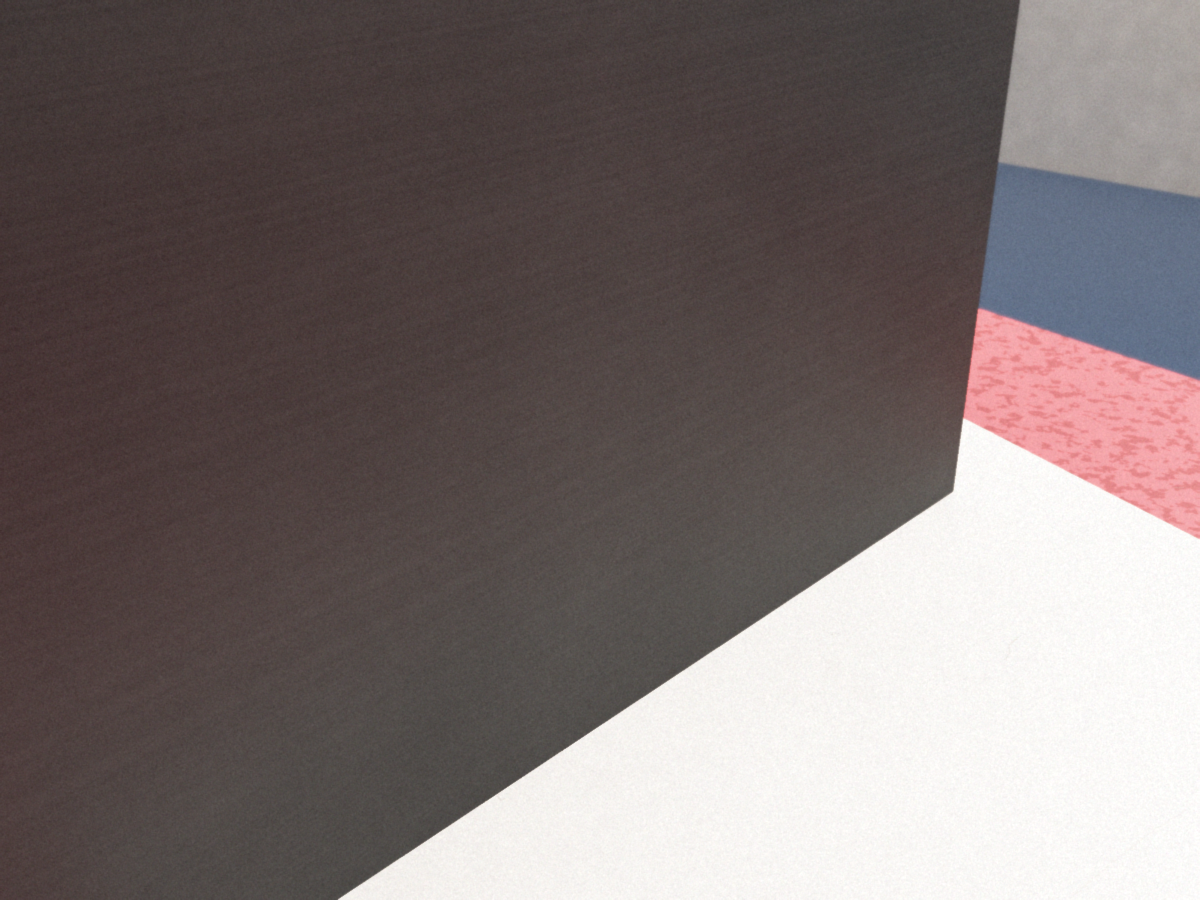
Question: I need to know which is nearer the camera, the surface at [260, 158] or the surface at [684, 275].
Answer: surface at [260, 158]

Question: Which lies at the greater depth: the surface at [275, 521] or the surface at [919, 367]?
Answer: surface at [919, 367]

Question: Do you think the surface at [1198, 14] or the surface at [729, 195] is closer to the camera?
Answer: surface at [729, 195]

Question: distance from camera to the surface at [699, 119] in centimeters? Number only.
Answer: 28.5

